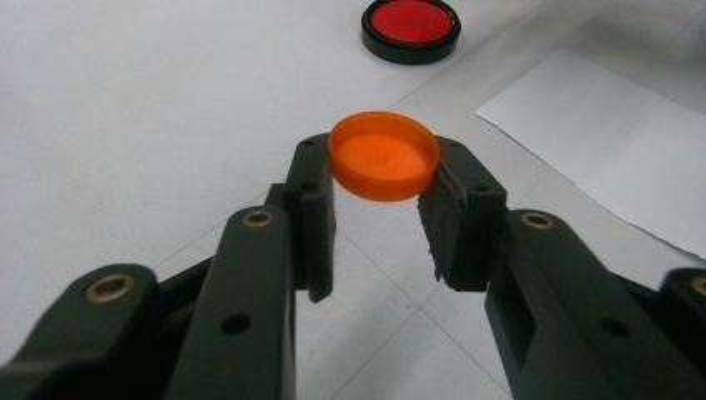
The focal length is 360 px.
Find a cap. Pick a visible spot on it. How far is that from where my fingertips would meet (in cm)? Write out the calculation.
Where the fingertips would meet: pixel (369, 184), depth: about 10.8 cm
Cap: pixel (383, 155), depth: about 11.1 cm
Forward = object depth - fingertip depth = 11.1 - 10.8 = 0.3 cm
Right of the fingertips: about 0.5 cm
Down from the fingertips: about -0.9 cm
Straight-line distance = sqrt(forward^2 + right^2 + down^2) = sqrt(0.3^2 + 0.5^2 + (-0.9)^2) = 1.1 cm
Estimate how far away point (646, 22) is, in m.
0.275
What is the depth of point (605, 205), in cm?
18.2
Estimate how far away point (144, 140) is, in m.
0.202
